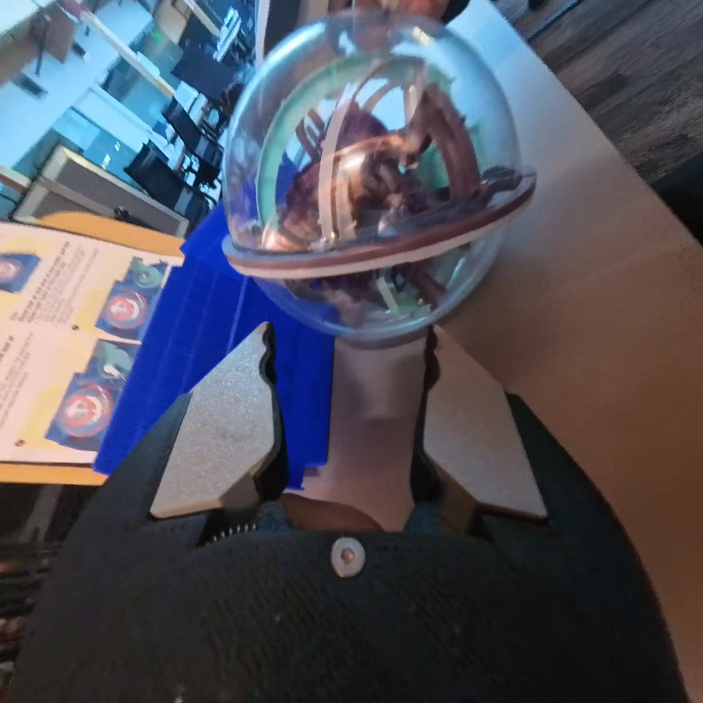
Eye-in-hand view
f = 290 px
So how far away from us is the surface at x=548, y=140 in this picture? -> 20.5 centimeters.
closest to cam between the surface at x=273, y=183 and the surface at x=258, y=437? -> The surface at x=258, y=437.
Distance of the surface at x=482, y=456 from the lens? -> 7.1 centimeters.
From the camera's point of view, is the surface at x=606, y=19 or the surface at x=207, y=65 farther away? -> The surface at x=207, y=65.
What's the depth of the surface at x=585, y=69 in this frame? -> 110.8 centimeters.
Please estimate how far the surface at x=606, y=19 lies from the surface at x=207, y=65. -> 205.6 centimeters.
How far apart, point to point, are the surface at x=273, y=183 and the surface at x=482, y=456? -> 11.5 centimeters.
